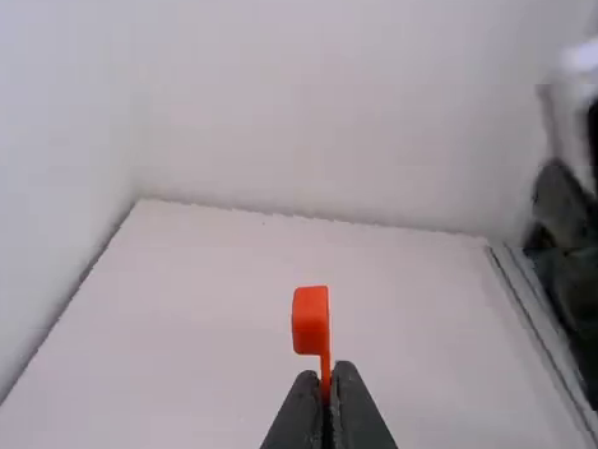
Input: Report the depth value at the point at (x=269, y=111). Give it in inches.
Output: 34.6 in or so.
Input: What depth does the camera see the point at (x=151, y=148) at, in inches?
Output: The depth is 36.4 in.
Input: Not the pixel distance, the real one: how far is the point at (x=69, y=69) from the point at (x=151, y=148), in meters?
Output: 0.256 m
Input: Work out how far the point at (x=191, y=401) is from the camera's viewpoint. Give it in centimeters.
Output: Approximately 58.5 cm.
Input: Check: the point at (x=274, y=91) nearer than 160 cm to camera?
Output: Yes.
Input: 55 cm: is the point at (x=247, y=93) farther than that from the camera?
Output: Yes.
